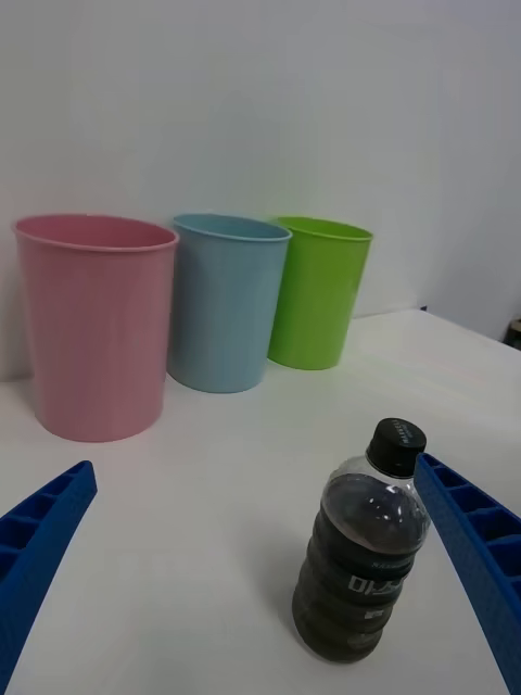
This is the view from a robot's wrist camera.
the bottle - width (centimetres): 6
distance from camera to the bottle (centimetres): 25
